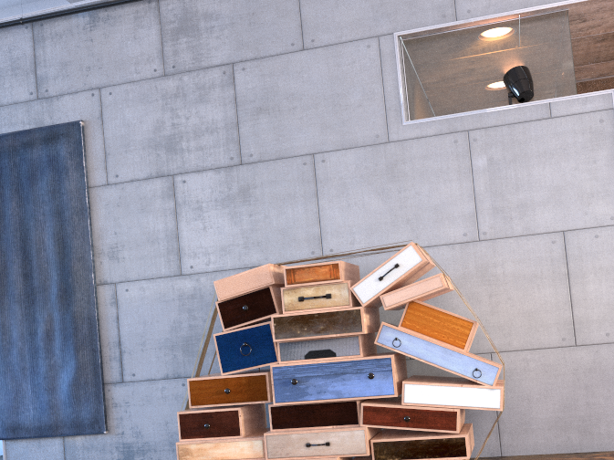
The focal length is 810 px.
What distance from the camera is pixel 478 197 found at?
5057 mm

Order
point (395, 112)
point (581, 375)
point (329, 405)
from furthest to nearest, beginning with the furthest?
point (395, 112) → point (581, 375) → point (329, 405)

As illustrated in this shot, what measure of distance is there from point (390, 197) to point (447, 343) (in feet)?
3.95

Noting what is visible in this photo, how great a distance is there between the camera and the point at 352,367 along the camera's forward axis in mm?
4406

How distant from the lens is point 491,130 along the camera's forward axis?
508 centimetres

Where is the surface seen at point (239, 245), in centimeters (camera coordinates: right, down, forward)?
(-45, 10, 543)

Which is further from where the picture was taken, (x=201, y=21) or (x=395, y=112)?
(x=201, y=21)

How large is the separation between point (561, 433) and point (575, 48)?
2790mm

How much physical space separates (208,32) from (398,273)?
235 centimetres

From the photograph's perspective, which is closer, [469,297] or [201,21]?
[469,297]

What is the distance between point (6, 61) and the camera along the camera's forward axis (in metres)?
6.04

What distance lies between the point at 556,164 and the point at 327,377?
6.31 ft

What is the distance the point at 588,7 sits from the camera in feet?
16.9

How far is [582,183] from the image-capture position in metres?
4.91

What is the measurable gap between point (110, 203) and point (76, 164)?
0.38 metres

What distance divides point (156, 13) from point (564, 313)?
11.2 feet

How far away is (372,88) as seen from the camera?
5.30 metres

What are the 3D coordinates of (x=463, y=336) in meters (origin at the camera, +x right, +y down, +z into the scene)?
(0.85, 0.57, 4.33)

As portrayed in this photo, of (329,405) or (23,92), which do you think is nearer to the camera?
(329,405)

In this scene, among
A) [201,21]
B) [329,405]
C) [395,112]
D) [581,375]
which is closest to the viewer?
[329,405]

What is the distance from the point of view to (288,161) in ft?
17.7

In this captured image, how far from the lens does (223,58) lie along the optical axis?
5592mm

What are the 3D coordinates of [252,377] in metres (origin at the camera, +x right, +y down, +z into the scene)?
(-0.32, 0.85, 4.61)
